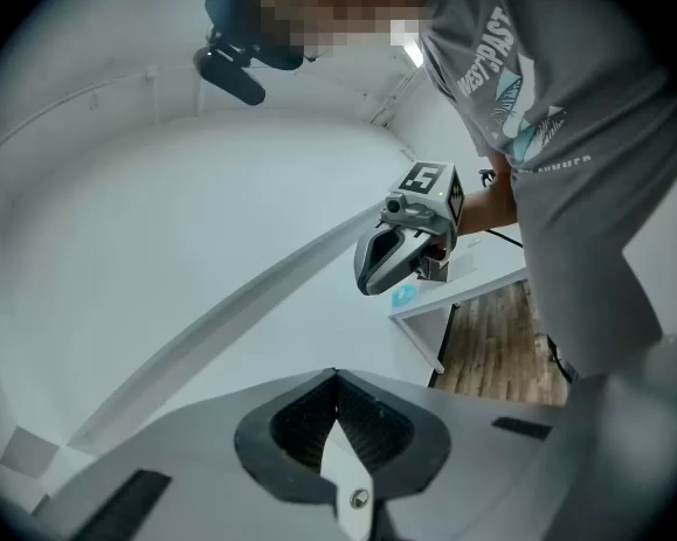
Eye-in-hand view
(1) Where along the depth axis is pixel column 313, row 139, counting from the camera? Use m. No need to be exact. Format: JSON
Solution: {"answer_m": 1.56}
(2) Pixel column 456, row 210 is how far from the camera? Use m. No need to be exact. Format: JSON
Solution: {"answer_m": 0.20}
(3) Between pixel column 240, row 266 and pixel column 478, row 229, which is at greater depth? Format: JSON
Solution: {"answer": "pixel column 240, row 266"}
(4) Is pixel column 214, row 394 farther from the camera than pixel column 456, row 313? Format: JSON
Solution: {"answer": false}
